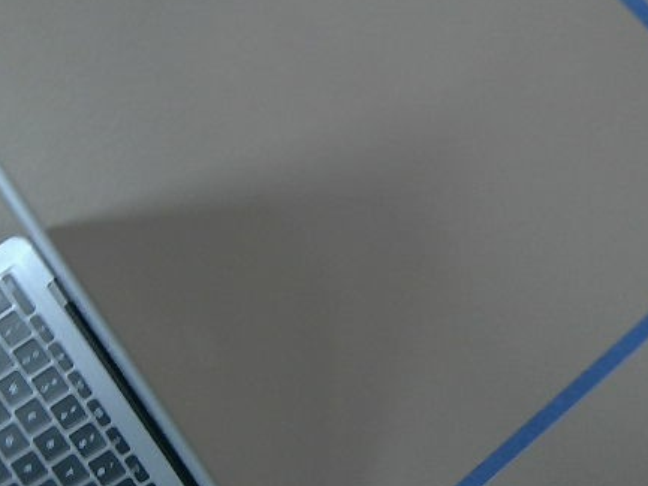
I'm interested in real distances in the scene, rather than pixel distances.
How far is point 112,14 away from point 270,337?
0.203 m

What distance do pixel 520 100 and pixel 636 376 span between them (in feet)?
0.540

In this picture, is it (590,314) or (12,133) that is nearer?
(590,314)

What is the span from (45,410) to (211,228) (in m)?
0.137

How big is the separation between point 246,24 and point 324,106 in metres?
0.063

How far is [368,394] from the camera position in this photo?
0.390 meters

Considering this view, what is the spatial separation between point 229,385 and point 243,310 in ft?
0.142

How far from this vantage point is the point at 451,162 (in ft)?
1.249

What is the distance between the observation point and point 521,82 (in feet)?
1.231

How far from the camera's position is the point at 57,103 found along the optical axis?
1.312 ft

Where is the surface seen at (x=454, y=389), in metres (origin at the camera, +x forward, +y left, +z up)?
(0.386, -0.073, -0.082)

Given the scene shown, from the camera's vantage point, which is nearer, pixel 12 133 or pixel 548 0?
pixel 548 0

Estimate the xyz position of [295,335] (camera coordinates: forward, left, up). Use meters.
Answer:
(0.393, 0.016, -0.052)

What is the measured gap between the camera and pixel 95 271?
1.319 feet

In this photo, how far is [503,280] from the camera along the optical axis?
1.249 ft

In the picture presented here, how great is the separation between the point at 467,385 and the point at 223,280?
0.488 feet

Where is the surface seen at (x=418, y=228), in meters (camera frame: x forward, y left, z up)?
(0.384, -0.052, 0.008)

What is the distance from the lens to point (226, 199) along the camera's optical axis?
15.49 inches

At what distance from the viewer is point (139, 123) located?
15.60 inches

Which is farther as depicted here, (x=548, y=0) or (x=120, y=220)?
(x=120, y=220)

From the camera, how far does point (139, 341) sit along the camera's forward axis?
0.401 m
